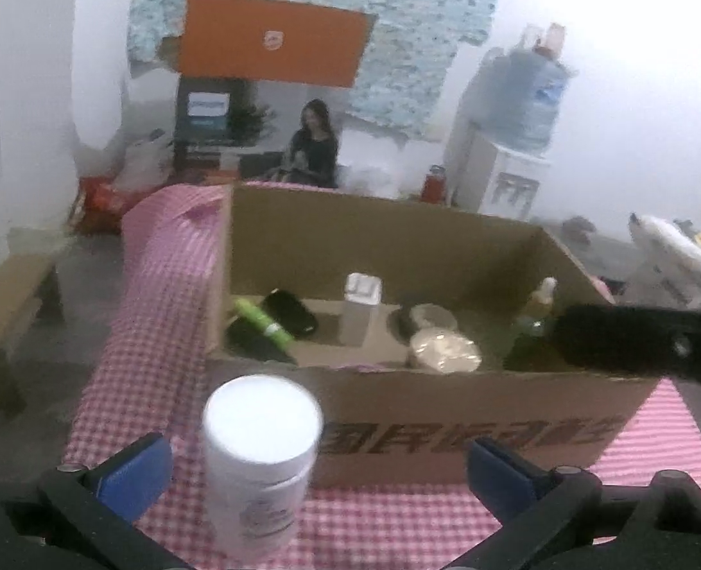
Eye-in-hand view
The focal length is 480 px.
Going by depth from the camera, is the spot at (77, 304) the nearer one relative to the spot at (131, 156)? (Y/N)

Y

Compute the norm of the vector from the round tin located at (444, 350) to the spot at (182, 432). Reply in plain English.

approx 19.3 cm

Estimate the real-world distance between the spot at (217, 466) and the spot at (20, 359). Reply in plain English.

It comes to 89.0 cm.

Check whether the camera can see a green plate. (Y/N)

N

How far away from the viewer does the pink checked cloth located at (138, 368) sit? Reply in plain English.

32.2 cm from the camera.

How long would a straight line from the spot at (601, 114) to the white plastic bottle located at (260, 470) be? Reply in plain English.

Roughly 213.1 cm in a straight line.

